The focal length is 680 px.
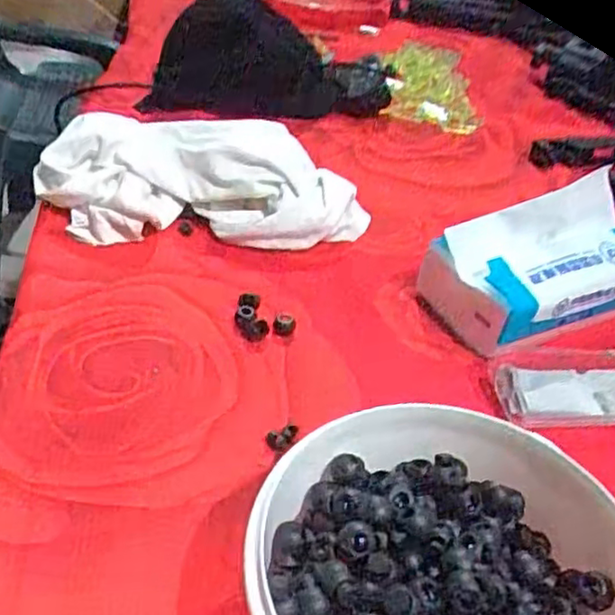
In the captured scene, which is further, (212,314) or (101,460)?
(212,314)

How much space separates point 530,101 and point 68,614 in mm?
716

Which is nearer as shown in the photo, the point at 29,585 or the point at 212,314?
the point at 29,585

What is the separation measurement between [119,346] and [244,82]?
1.573 ft

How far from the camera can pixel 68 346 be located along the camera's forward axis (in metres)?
0.427

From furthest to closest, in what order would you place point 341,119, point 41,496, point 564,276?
point 341,119
point 564,276
point 41,496

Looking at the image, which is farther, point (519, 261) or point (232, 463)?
point (519, 261)

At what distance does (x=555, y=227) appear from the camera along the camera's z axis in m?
0.478

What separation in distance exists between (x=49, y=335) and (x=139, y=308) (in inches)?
2.48

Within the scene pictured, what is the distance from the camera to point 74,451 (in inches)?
14.45

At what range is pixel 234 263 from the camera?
0.519m

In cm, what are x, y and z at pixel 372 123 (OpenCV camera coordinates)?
(6.9, -19.5, 72.3)

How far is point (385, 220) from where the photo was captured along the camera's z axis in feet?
1.962

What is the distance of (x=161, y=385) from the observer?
416 millimetres

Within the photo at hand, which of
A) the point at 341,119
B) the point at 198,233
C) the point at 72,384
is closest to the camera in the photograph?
the point at 72,384

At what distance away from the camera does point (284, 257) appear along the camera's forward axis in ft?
1.734

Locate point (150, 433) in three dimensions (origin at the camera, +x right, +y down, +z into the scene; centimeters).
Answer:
(-9.0, 7.2, 38.5)

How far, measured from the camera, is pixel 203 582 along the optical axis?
1.055ft

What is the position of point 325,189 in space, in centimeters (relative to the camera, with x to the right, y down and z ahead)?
(1.5, -9.5, 54.7)

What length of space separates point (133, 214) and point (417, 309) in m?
0.228

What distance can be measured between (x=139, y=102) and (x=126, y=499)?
0.542 m

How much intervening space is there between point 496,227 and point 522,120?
363 millimetres

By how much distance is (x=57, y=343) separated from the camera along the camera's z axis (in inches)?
16.85
